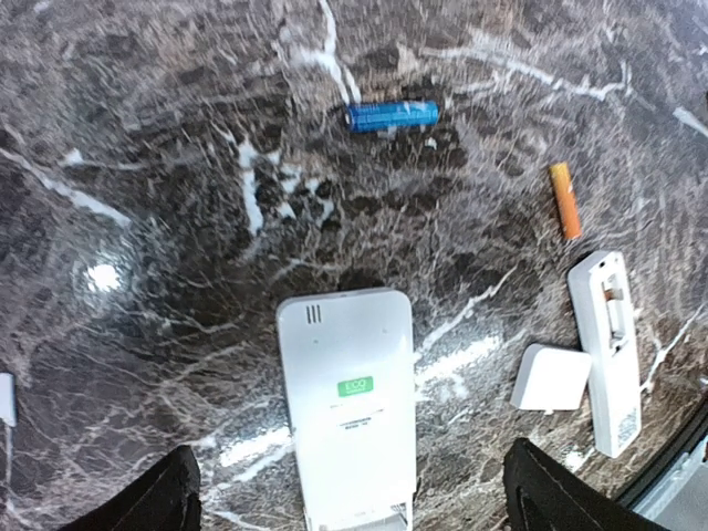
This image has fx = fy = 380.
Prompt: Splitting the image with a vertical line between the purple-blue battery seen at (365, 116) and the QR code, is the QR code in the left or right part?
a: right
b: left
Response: a: right

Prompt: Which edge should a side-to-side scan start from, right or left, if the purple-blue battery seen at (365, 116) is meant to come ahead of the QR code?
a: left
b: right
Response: a: left

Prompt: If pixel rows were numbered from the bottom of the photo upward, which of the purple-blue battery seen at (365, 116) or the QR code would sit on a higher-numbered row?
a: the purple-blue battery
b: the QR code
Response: a: the purple-blue battery

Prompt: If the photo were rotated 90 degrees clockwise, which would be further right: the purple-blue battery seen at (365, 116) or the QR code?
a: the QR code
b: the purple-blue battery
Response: b: the purple-blue battery

